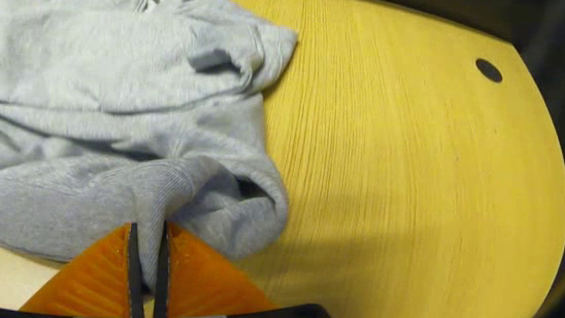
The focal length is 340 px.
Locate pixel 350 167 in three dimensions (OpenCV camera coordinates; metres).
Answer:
(0.063, 0.011, 0.302)

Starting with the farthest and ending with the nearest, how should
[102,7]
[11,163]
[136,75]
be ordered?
[102,7], [136,75], [11,163]

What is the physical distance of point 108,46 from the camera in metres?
0.300

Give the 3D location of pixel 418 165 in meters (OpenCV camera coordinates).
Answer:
(0.141, 0.015, 0.321)

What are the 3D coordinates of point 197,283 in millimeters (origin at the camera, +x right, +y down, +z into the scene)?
(-24, 49, 104)

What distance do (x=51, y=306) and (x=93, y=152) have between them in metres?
0.196

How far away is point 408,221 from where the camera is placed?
0.282 metres

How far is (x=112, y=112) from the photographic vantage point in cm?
24.8

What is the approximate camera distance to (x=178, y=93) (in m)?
0.273

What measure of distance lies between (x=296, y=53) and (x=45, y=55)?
29.6 cm

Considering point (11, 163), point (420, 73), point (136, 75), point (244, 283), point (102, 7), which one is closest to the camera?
point (244, 283)

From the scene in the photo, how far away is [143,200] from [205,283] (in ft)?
0.183

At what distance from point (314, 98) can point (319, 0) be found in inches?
10.27

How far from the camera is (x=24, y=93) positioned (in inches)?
9.04

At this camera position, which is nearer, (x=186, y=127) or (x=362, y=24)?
(x=186, y=127)

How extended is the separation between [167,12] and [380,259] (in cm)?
39.1

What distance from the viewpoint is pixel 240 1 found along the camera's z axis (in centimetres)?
44.5

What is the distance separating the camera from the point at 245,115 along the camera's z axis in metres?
0.279

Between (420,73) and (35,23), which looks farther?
(420,73)

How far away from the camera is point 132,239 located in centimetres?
12.1

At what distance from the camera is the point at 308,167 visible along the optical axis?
0.959 feet

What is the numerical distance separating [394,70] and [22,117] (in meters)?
0.429

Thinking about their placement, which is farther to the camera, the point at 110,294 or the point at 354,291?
the point at 354,291
